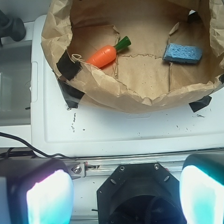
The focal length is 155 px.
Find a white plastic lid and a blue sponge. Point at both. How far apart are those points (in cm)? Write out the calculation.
White plastic lid: pixel (142, 130), depth ≈ 28.6 cm
Blue sponge: pixel (183, 53), depth ≈ 27.1 cm
Difference across the image ≈ 15.9 cm
Depth difference = 28.6 - 27.1 = 1.5 cm
Distance = sqrt(difference across the image^2 + depth difference^2) = sqrt(15.9^2 + 1.5^2) = 16.0 cm
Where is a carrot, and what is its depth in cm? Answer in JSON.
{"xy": [105, 54], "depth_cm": 28.0}
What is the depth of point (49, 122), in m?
0.293
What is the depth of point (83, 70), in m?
0.177
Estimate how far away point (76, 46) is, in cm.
30.1
